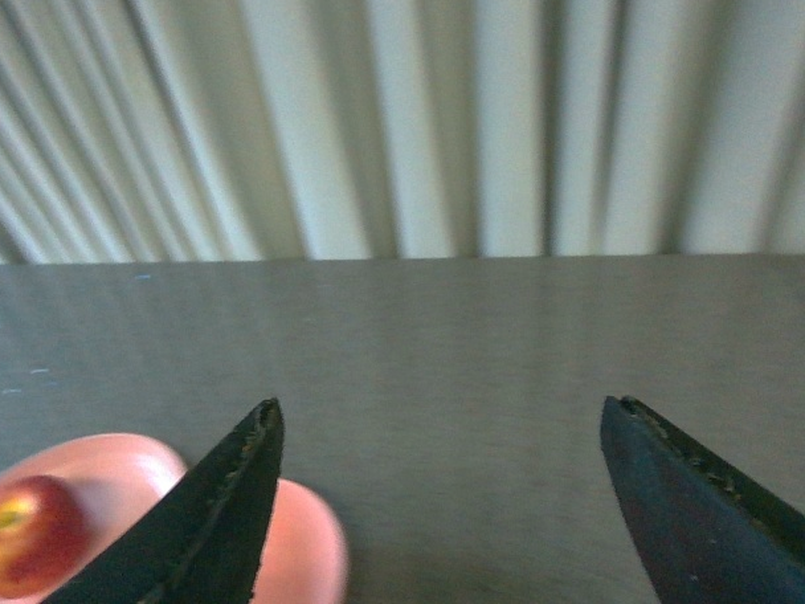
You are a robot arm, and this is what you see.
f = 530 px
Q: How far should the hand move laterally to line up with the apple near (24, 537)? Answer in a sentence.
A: Seen from the wrist camera, the apple near (24, 537) is offset from the fingertips by 9.4 in to the left.
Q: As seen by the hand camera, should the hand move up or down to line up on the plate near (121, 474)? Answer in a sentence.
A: In the camera picture, the vertical way to aim at the plate near (121, 474) is down.
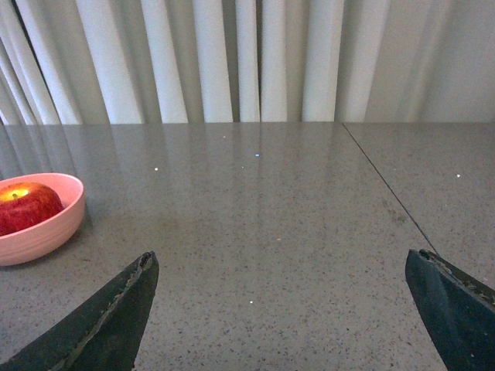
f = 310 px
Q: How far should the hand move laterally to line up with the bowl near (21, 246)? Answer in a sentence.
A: Seen from the wrist camera, the bowl near (21, 246) is offset from the fingertips by 8.4 in to the left.
